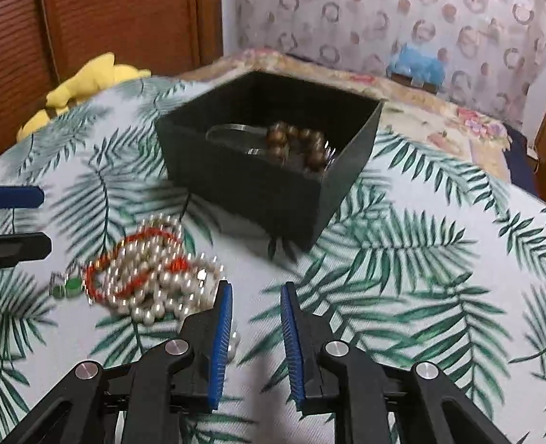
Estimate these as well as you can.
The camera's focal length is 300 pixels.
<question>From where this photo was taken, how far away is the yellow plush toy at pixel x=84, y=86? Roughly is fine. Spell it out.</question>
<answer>five hundred sixty-four millimetres</answer>
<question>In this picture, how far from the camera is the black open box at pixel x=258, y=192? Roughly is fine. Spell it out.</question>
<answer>one hundred seventy-five millimetres</answer>
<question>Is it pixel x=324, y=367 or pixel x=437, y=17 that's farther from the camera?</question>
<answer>pixel x=437, y=17</answer>
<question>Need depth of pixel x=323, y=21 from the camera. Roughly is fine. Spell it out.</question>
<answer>one thousand six hundred eighty-five millimetres</answer>
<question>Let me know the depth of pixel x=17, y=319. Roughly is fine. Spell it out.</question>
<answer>one hundred thirty-five millimetres</answer>
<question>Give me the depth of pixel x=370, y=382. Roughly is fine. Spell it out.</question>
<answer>sixty-four millimetres</answer>
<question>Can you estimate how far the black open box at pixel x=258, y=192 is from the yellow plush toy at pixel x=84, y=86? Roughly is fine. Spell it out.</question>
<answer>six hundred seventy-five millimetres</answer>
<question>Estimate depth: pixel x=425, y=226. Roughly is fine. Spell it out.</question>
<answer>two hundred millimetres</answer>
